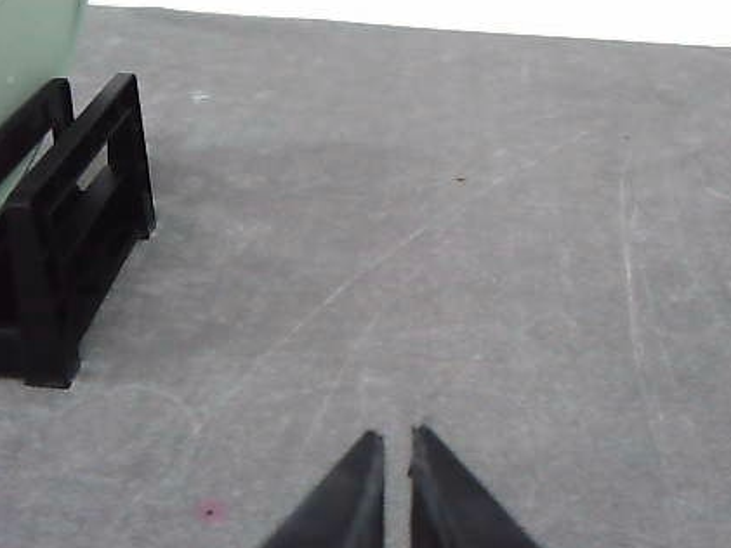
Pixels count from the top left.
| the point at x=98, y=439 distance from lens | 0.273 m |
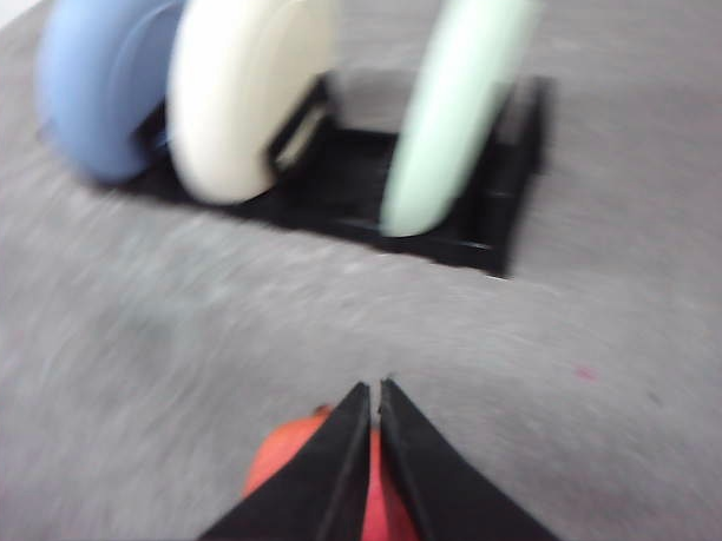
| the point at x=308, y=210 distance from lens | 0.405 m |
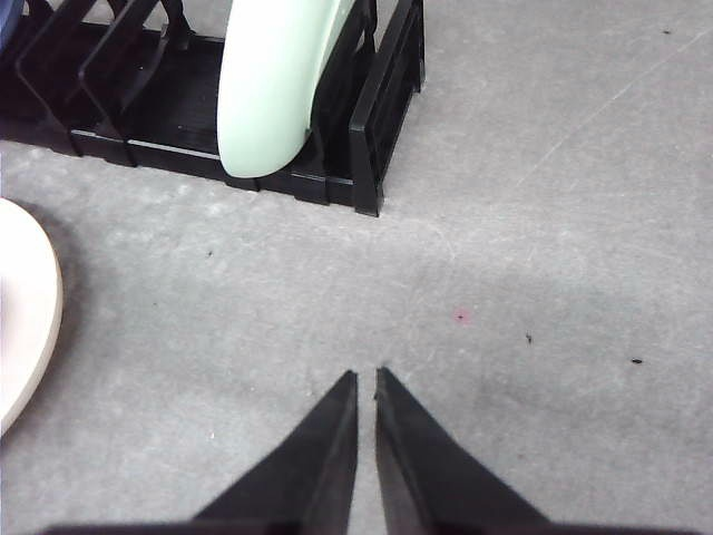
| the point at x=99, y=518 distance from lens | 0.250 m |
